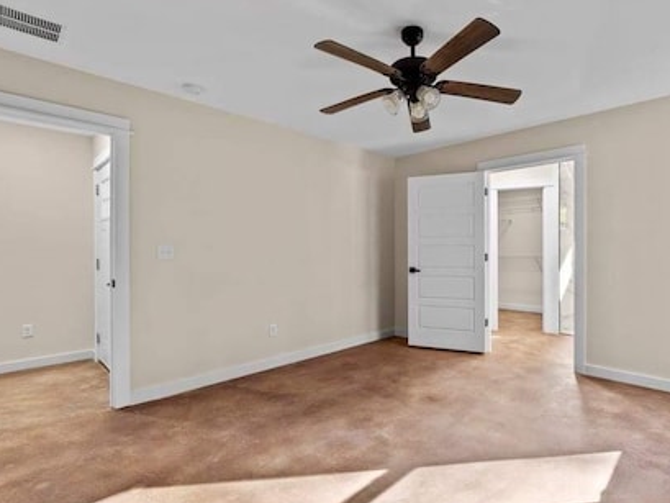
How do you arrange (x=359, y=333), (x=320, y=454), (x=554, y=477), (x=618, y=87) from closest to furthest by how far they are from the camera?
(x=554, y=477) → (x=320, y=454) → (x=618, y=87) → (x=359, y=333)

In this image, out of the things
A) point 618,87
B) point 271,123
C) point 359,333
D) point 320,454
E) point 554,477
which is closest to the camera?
point 554,477

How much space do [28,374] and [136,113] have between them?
2808 millimetres

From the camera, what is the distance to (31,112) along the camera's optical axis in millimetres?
3070

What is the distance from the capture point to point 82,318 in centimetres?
502

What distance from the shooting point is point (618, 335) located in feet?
11.7

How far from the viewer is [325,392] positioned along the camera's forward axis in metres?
3.63

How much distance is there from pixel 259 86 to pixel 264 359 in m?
2.51

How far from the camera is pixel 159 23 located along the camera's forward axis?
8.34 feet

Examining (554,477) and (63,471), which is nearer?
(554,477)

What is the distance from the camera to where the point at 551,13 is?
221 cm

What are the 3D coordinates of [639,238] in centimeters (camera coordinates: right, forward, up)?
(263, 343, 11)

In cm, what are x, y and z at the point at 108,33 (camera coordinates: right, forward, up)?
(-129, 269, 127)

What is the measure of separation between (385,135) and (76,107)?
277 cm

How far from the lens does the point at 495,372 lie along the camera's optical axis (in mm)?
3961

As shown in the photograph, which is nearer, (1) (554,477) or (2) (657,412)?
(1) (554,477)

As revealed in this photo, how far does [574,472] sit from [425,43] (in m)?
2.59

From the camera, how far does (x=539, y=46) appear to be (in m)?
2.57

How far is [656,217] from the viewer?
131 inches

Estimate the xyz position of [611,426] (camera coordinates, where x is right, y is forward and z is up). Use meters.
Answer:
(1.85, 2.68, -1.17)

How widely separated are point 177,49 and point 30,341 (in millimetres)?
3504

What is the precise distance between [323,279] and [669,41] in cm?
368

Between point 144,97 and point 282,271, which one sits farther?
point 282,271
